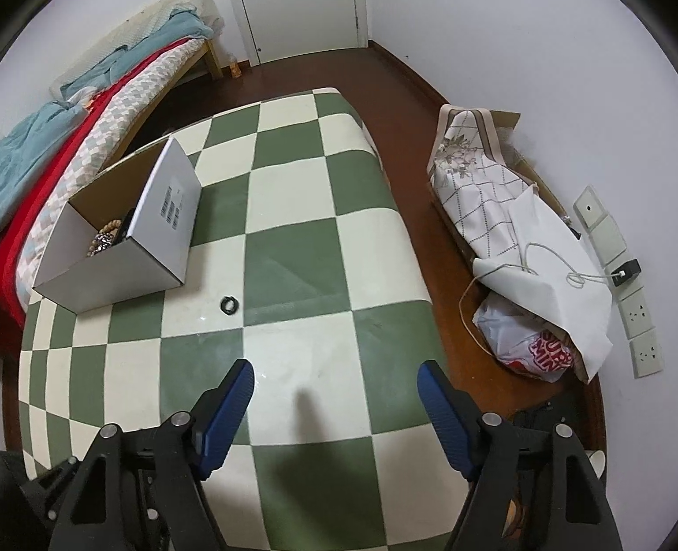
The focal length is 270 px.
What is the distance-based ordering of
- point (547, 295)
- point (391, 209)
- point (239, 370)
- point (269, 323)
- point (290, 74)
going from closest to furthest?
1. point (239, 370)
2. point (269, 323)
3. point (391, 209)
4. point (547, 295)
5. point (290, 74)

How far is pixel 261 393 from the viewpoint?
0.155 m

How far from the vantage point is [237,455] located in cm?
13.6

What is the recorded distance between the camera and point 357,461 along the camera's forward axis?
132 millimetres

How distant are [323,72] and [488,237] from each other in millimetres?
1542

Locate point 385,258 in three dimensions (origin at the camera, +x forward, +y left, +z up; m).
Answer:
(0.192, -0.033, 0.012)

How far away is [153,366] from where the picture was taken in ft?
0.547

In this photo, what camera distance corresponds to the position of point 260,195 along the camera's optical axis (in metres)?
0.233

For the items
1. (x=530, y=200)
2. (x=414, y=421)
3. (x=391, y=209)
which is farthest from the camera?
(x=530, y=200)

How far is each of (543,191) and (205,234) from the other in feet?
2.445

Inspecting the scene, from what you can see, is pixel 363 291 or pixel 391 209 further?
pixel 391 209

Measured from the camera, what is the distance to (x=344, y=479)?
127mm

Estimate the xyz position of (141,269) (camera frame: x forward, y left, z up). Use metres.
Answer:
(0.164, 0.148, 0.007)

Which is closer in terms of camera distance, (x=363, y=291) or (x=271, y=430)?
(x=271, y=430)

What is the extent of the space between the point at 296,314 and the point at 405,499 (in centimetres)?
14.1

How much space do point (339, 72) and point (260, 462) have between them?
5.988ft

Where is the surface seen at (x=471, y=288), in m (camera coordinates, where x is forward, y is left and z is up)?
(0.645, -0.343, -0.029)

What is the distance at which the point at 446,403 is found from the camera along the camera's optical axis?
0.081 m

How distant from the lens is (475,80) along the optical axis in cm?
70.0

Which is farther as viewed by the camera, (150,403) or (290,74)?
(290,74)

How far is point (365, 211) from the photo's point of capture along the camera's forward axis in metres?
0.213

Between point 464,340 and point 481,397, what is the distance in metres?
0.144

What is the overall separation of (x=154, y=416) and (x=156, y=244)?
12.9 centimetres
